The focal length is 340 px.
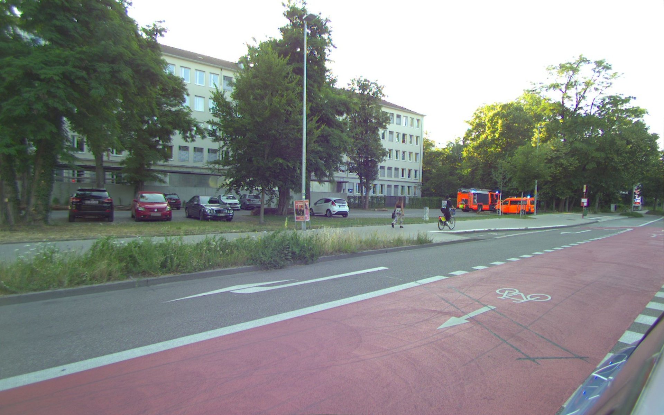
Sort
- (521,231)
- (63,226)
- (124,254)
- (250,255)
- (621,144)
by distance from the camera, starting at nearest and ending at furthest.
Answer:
(124,254) → (250,255) → (63,226) → (521,231) → (621,144)

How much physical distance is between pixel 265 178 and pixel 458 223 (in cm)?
1215

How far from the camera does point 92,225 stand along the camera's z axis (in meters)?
14.4

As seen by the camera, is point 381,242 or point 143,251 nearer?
point 143,251

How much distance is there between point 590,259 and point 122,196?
3445 cm

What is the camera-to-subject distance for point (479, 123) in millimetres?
68099

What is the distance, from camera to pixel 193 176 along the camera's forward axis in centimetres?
3537

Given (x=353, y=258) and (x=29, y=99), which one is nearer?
(x=353, y=258)

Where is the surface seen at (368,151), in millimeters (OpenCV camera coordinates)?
(5054, -6189, 42693)

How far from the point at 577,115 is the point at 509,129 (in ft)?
33.3

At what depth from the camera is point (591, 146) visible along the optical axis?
4396cm

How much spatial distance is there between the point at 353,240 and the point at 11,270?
7.49 meters

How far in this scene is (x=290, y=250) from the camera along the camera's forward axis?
861cm

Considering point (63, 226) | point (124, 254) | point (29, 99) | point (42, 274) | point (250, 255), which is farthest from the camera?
point (63, 226)

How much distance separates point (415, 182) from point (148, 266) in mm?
64209

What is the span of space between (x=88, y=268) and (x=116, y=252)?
2.35 feet

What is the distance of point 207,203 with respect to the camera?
2238 cm

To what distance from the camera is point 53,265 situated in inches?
242

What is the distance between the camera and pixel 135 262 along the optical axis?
22.7 feet

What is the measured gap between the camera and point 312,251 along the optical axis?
29.1 feet

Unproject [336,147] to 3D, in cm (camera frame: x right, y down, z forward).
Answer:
(70, -410, 2595)

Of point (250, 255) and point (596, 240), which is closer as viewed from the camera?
point (250, 255)

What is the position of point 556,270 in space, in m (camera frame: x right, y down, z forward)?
(5.12, 1.44, 7.67)
